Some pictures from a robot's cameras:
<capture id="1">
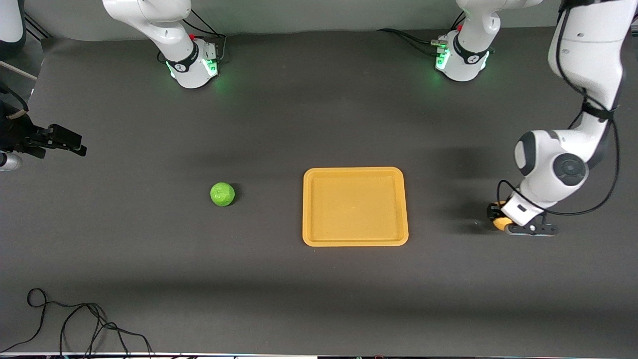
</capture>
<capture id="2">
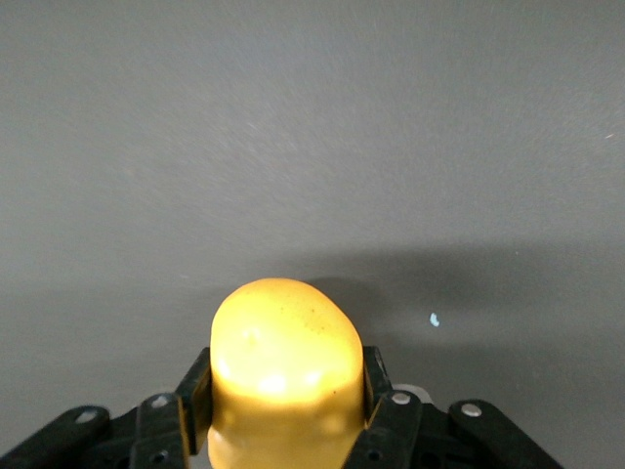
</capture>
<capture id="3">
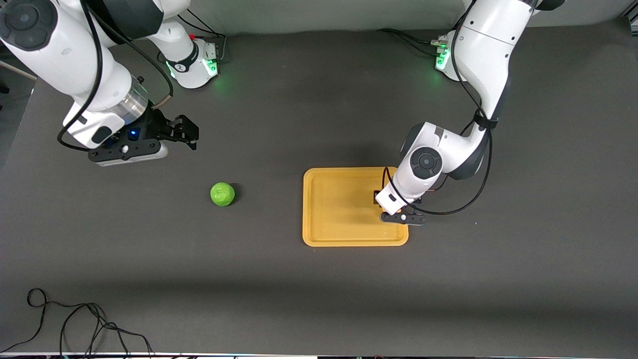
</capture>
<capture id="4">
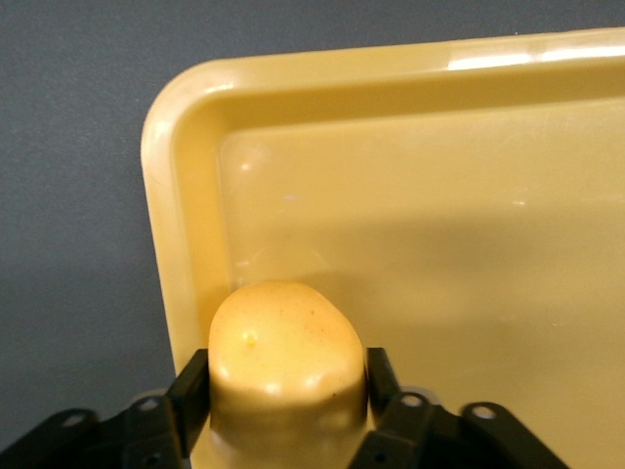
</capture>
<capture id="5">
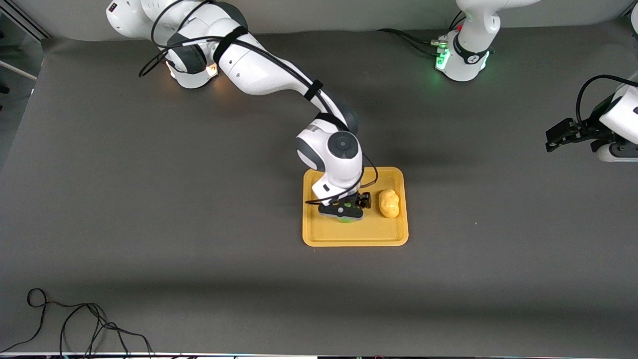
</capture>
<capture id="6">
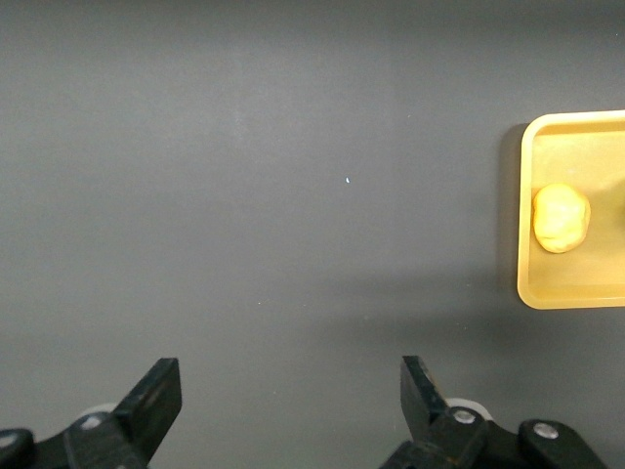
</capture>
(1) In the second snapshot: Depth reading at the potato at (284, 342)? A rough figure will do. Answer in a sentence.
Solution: From where the picture was taken, the potato at (284, 342) is about 0.14 m away.
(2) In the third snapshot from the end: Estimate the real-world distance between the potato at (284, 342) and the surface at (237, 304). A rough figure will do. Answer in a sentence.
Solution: The distance of the potato at (284, 342) from the surface at (237, 304) is about 0.03 m.
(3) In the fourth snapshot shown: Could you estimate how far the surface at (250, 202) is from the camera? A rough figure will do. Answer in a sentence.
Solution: From the lens, the surface at (250, 202) is about 0.19 m away.
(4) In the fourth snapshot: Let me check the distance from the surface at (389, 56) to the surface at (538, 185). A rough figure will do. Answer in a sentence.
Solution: The segment joining the surface at (389, 56) and the surface at (538, 185) has a length of 0.10 m.
